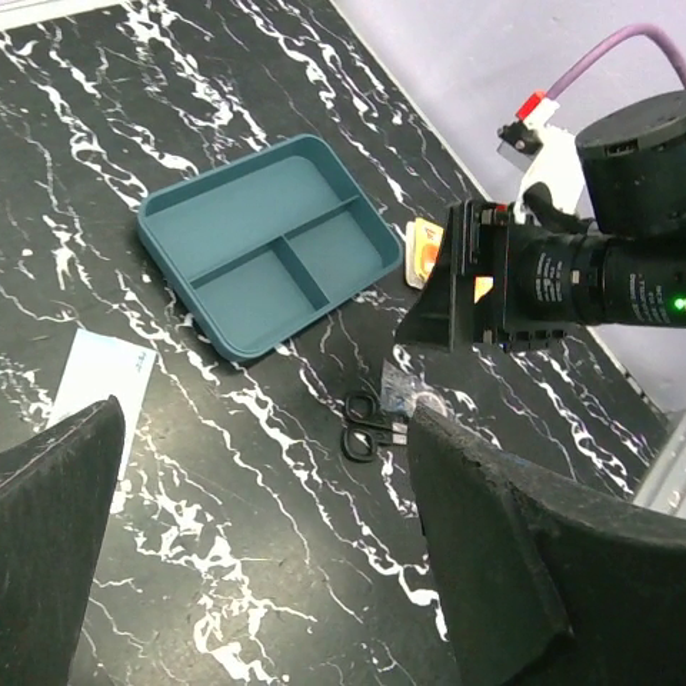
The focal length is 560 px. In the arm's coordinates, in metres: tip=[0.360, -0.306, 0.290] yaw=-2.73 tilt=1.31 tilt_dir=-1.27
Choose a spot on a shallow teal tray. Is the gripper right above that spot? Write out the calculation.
Shallow teal tray: at (265, 242)
Where the gripper would land: (107, 522)
Error right in the picture ≈ 0.099 m
Error up in the picture ≈ 0.231 m
Picture right, in the arm's axes = (cos(yaw), sin(yaw)) = (cos(-2.73), sin(-2.73)) = (-0.916, -0.400)
Picture up, in the arm's axes = (-sin(yaw), cos(yaw)) = (0.400, -0.916)
Move = error right · picture right + error up · picture up = 0.099 · (-0.916, -0.400) + 0.231 · (0.400, -0.916) = (0.002, -0.251) m
New position = tip + move = (0.360, -0.306) + (0.002, -0.251) = (0.362, -0.557) m
Distance to move = √(0.002² + (-0.251)²) = 0.251 m
Lined up (within 0.02 m)? 0.251 ≥ 0.02, so no
